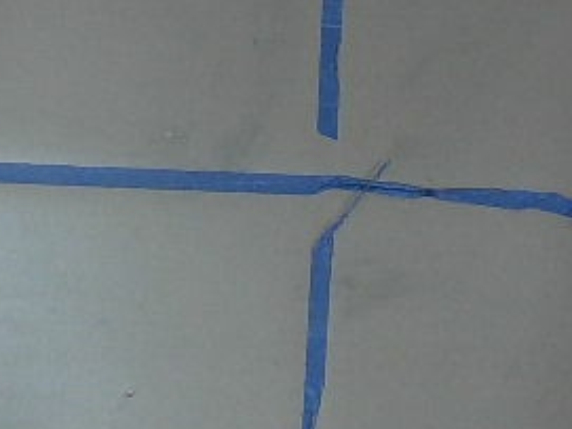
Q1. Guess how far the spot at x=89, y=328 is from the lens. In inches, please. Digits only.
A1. 19.0

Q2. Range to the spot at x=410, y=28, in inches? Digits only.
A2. 18.6

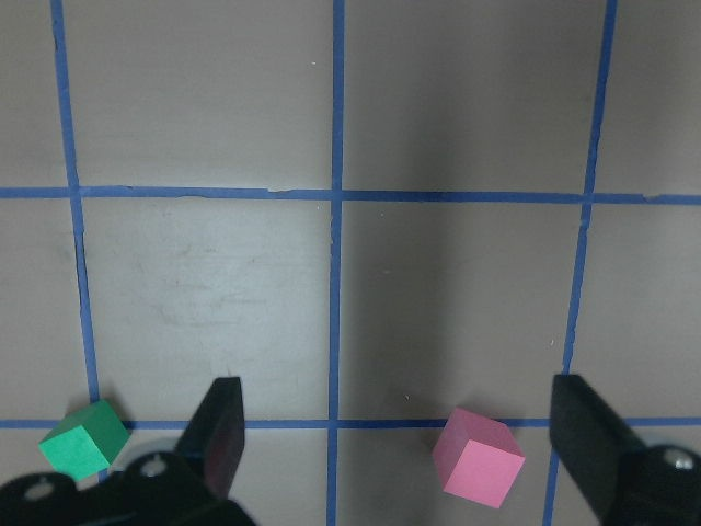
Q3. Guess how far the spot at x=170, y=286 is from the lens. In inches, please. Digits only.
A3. 19.1

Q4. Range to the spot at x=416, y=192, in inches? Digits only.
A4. 18.7

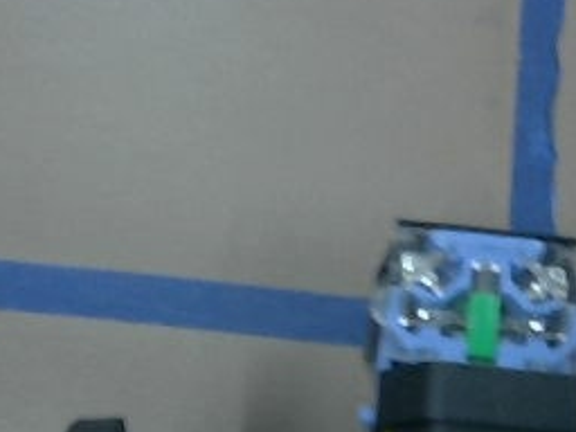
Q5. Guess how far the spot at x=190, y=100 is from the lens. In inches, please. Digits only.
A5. 8.7

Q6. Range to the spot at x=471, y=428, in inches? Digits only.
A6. 6.5

